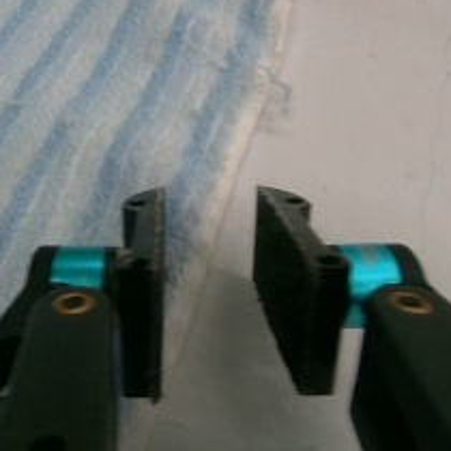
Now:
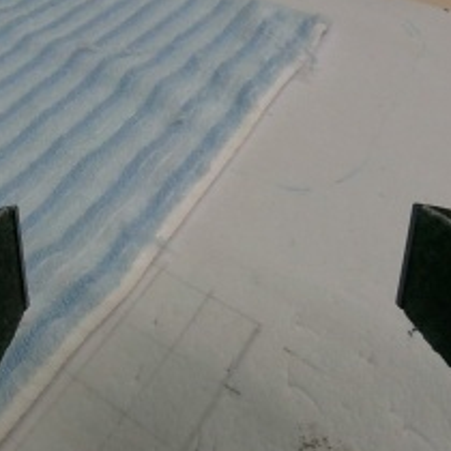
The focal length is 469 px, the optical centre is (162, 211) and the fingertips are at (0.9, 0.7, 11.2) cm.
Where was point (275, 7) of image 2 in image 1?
out of view
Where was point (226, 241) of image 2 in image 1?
out of view
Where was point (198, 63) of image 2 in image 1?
[70, 135]
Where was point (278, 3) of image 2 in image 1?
out of view
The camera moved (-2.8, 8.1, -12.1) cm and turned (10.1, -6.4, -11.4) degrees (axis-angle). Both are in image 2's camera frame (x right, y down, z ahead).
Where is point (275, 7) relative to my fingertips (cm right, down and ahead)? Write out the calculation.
In image 1: out of view, so can't triangulate
Depth ≈ 29.6 cm
Right of the camera = (x − centre x) × depth / focal length = (275 − 162) × 29.6 / 469 = 7.1 cm
Down from the camera = (y − centre y) × depth / focal length = (7 − 211) × 29.6 / 469 = -12.9 cm
From the fingertips = (right, down, depth) − fingertips = (7.1, -12.9, 29.6) − (0.9, 0.7, 11.2) = (6.2, -13.6, 18.4) cm
Between the fingers? no
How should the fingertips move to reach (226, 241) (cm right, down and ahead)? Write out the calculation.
In image 1: out of view, so can't triangulate
Depth ≈ 17.8 cm
Right of the camera = (x − centre x) × depth / focal length = (226 − 162) × 17.8 / 469 = 2.4 cm
Down from the camera = (y − centre y) × depth / focal length = (241 − 211) × 17.8 / 469 = 1.1 cm
From the fingertips = (right, down, depth) − fingertips = (2.4, 1.1, 17.8) − (0.9, 0.7, 11.2) = (1.5, 0.4, 6.6) cm
Between the fingers? no
